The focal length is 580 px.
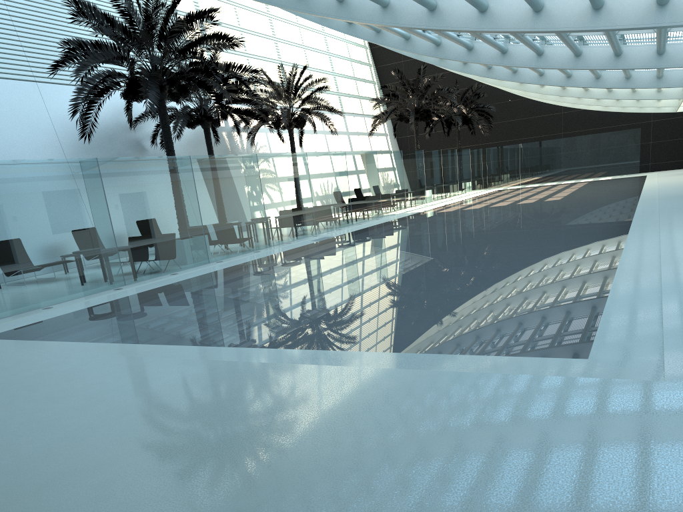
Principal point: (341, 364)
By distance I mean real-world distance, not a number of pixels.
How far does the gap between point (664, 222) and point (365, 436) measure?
455 inches

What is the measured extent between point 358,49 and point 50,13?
997 inches

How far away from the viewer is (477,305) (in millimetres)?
7252

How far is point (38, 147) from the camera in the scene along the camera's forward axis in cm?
1794

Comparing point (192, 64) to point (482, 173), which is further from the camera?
point (482, 173)

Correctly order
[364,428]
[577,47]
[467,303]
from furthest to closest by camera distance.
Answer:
1. [577,47]
2. [467,303]
3. [364,428]

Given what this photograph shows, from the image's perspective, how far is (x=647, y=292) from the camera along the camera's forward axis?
6.82 m

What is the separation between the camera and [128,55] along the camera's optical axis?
1398 centimetres

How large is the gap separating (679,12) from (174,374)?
960 cm

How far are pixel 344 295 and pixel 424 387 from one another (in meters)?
4.57

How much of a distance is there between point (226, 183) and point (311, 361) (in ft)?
37.0

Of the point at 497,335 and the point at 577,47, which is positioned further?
the point at 577,47

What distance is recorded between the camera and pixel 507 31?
33.8 feet

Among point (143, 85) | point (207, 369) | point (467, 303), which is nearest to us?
point (207, 369)

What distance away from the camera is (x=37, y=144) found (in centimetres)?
1795

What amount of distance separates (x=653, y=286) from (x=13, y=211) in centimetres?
1035

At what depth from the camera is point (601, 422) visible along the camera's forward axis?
11.9ft

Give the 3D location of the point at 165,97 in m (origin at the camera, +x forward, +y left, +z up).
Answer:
(14.77, 4.48, 6.77)

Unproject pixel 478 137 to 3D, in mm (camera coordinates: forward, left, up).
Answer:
(40157, -9465, 15648)

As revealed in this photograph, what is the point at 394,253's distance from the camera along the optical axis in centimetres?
1313

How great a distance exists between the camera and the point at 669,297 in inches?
252

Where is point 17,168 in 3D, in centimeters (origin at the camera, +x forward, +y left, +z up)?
(1040, 580, 350)

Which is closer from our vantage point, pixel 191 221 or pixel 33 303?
pixel 33 303
